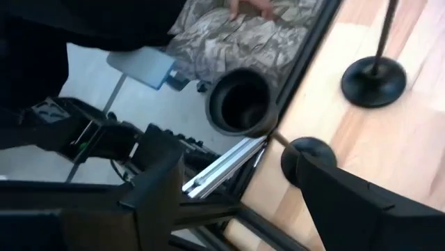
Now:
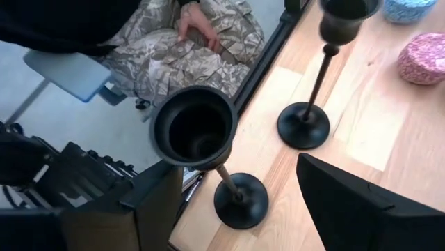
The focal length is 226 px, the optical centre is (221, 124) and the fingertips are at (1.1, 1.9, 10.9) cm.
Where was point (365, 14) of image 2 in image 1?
out of view
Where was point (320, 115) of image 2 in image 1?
[393, 67]
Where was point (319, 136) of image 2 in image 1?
[393, 91]
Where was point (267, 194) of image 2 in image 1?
[334, 155]
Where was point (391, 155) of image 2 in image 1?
out of view
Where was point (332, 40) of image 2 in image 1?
out of view
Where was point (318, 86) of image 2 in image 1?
[386, 34]
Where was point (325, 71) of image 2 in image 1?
[391, 14]
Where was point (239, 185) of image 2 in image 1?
[302, 149]
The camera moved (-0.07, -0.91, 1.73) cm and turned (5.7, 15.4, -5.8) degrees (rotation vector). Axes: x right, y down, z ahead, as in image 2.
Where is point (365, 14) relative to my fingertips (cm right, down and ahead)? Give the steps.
In image 1: out of view, so can't triangulate
Estimated depth ≈ 12.4 cm
Right of the camera = (x - centre x) · depth / focal length = (365 - 221) · 12.4 / 226 = 7.9 cm
Down from the camera = (y - centre y) · depth / focal length = (14 - 124) · 12.4 / 226 = -6.0 cm
From the fingertips = (right, down, depth) - fingertips = (7.9, -6.0, 12.4) - (1.1, 1.9, 10.9) = (6.8, -7.9, 1.5) cm
Would the fingertips close on that exact spot? no
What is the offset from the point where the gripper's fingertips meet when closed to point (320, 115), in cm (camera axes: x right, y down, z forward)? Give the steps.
In image 1: (393, 67)
Lens distortion: small
Corrected for the turn = (393, 67) rotated by (-5.7, -15.4, 5.8) degrees = (313, 109)
Parallax in x = 313 - 320 = -7 px, too small to triangulate
Estimated depth ≈ 30.1 cm
Right of the camera = (x - centre x) · depth / focal length = (320 - 221) · 30.1 / 226 = 13.2 cm
Down from the camera = (y - centre y) · depth / focal length = (115 - 124) · 30.1 / 226 = -1.2 cm
From the fingertips = (right, down, depth) - fingertips = (13.2, -1.2, 30.1) - (1.1, 1.9, 10.9) = (12.1, -3.1, 19.2) cm
Would the fingertips close on that exact spot? no
